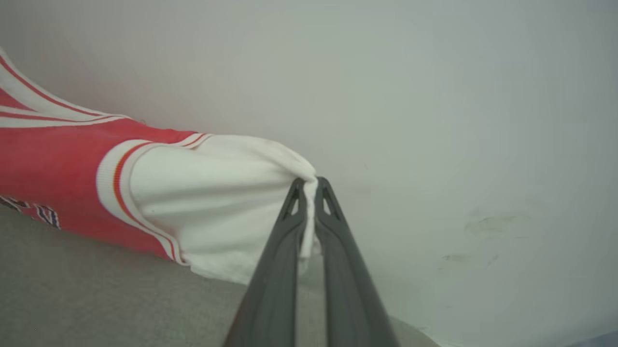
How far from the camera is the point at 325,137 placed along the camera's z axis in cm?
28.9

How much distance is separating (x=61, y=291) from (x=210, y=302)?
0.365 ft

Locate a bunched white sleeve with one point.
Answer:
(212, 202)

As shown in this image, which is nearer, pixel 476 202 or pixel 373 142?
pixel 373 142

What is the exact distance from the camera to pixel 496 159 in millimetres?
288

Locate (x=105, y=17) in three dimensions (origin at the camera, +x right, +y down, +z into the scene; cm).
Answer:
(-20.7, -15.8, 22.9)

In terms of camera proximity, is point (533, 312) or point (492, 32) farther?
point (533, 312)

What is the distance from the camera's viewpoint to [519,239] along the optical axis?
0.363 m

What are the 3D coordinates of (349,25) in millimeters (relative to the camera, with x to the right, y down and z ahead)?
(39, -138, 220)

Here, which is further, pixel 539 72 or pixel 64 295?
pixel 539 72

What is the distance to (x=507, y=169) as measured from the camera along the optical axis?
295 mm

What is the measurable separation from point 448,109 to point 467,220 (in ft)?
0.614

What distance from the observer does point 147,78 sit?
263 mm

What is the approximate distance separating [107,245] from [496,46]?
0.412 m

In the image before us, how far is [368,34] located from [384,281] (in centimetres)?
42.1

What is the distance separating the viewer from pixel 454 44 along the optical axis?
222mm

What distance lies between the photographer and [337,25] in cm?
22.1

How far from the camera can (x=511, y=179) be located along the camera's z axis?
30.2cm
